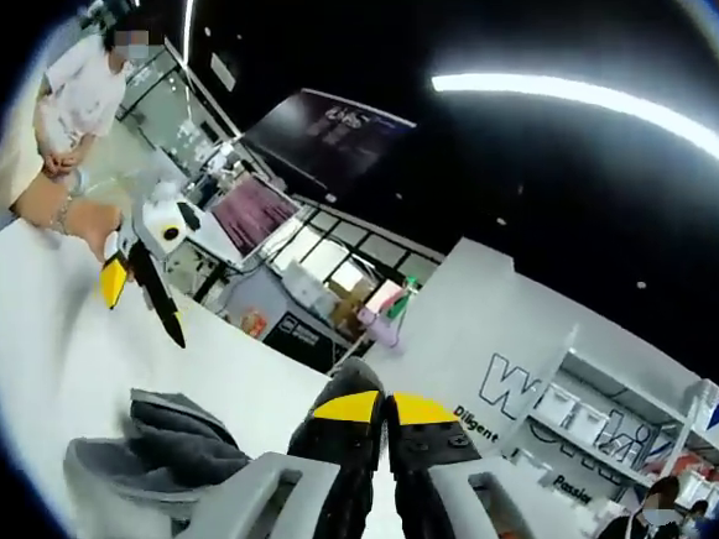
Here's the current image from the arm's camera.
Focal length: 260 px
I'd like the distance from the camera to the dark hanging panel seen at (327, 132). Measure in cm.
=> 75 cm
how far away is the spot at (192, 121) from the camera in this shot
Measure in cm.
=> 452 cm
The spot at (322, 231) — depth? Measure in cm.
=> 562 cm
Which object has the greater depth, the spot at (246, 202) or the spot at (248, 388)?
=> the spot at (246, 202)
